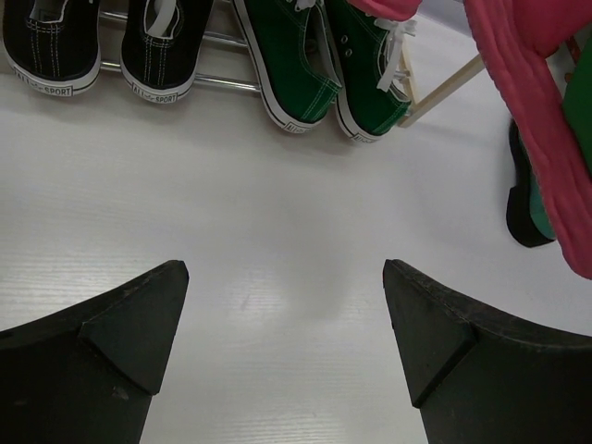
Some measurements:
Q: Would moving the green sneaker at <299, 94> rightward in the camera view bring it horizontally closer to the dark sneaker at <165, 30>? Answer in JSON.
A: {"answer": "no"}
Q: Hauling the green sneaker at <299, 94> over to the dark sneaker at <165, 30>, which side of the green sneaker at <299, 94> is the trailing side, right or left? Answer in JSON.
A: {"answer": "right"}
